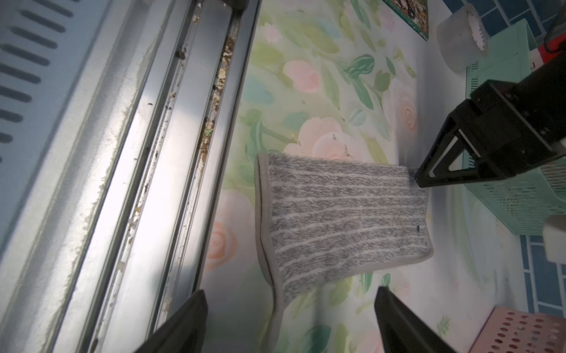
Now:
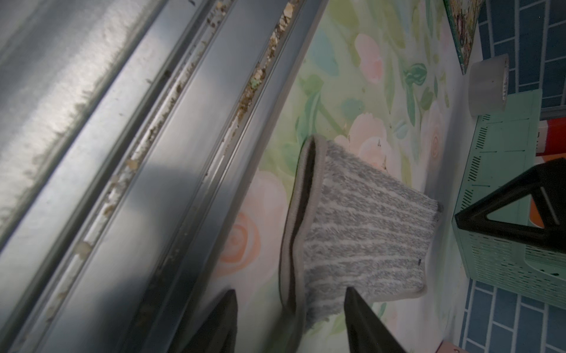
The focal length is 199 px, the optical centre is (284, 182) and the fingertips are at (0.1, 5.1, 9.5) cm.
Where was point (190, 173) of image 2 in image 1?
[175, 205]
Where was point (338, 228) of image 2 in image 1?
[301, 216]
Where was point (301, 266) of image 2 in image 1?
[271, 252]
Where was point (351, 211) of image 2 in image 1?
[311, 199]
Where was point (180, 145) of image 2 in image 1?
[164, 189]
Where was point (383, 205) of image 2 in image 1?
[348, 187]
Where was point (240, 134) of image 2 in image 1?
[204, 170]
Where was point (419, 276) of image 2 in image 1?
[422, 242]
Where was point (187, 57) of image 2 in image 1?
[158, 134]
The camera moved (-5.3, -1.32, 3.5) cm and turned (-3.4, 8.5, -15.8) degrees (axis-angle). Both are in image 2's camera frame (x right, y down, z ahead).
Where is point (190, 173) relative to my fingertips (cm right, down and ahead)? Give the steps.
Same point in image 1: (175, 205)
Lens distortion: small
Without the rotation = (175, 205) rotated by (3.4, -8.5, 15.8) degrees = (133, 157)
Disparity in x = 133 − 190 = -57 px
Pixels from centre = 133 − 284 = -151 px
Depth = (focal length × move right − pixels from centre × move ahead) / disparity = (199 × (-5.3) − (-151) × 3.5) / (-57) = (-1054.7 − (-528.5)) / (-57) = -526.2 / (-57) = 9.2 cm
Right of the camera = (x − centre x) × depth / focal length = (190 − 284) × 9.2 / 199 = -4.3 cm
Down from the camera = (y − centre y) × depth / focal length = (173 − 182) × 9.2 / 199 = -0.4 cm
From the fingertips = (right, down, depth) − fingertips = (-4.3, -0.4, 9.2) − (0.1, 5.1, 9.5) = (-4.4, -5.5, -0.3) cm
If I closed now, would that point be between the fingertips? no
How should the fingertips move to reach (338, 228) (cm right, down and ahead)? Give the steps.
Same point in image 1: (301, 216)
Lens distortion: small
Without the rotation = (301, 216) rotated by (3.4, -8.5, 15.8) degrees = (264, 203)
Disparity in x = 264 − 338 = -74 px
Pixels from centre = 264 − 284 = -20 px
Depth = (focal length × move right − pixels from centre × move ahead) / disparity = (199 × (-5.3) − (-20) × 3.5) / (-74) = (-1054.7 − (-70)) / (-74) = -984.7 / (-74) = 13.3 cm
Right of the camera ≈ 3.6 cm
Down from the camera ≈ 2.9 cm
From the fingertips = (right, down, depth) − fingertips = (3.6, 2.9, 13.3) − (0.1, 5.1, 9.5) = (3.5, -2.2, 3.8) cm
If I closed now, would that point be between the fingertips? no
